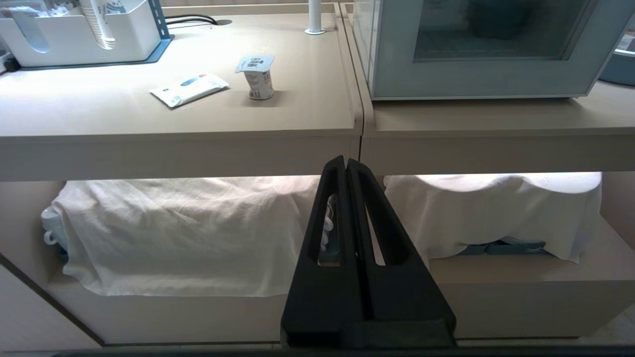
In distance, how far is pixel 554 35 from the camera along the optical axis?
1.603 feet

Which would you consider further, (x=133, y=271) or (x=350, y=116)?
(x=133, y=271)

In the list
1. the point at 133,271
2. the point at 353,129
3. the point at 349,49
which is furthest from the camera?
the point at 133,271

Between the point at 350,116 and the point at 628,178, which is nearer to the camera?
the point at 350,116

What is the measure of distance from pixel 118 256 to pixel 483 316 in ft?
3.60

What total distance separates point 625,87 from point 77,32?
3.658 feet

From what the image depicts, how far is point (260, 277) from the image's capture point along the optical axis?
0.86m

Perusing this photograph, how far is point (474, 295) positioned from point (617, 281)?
37.2cm

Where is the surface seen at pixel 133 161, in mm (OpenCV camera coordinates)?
(-318, -37, 556)

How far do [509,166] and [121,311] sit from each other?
1.07 m

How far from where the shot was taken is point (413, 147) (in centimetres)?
53.9

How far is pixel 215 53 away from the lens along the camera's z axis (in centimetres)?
77.5

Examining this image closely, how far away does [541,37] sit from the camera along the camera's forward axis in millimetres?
490

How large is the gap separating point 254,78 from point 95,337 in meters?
1.06

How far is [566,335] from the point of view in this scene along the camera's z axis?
1092 mm

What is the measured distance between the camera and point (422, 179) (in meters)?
0.80

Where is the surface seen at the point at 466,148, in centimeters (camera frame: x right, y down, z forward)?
(25.1, -5.8, 54.1)

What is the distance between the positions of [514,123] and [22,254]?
113.2 cm

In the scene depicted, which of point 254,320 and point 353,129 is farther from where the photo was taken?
point 254,320

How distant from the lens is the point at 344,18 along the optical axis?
2.917 feet

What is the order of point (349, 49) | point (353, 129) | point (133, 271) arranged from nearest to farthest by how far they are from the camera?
point (353, 129)
point (349, 49)
point (133, 271)

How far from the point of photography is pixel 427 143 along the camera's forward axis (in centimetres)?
53.3

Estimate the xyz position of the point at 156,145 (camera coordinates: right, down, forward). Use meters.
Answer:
(-0.267, -0.062, 0.533)
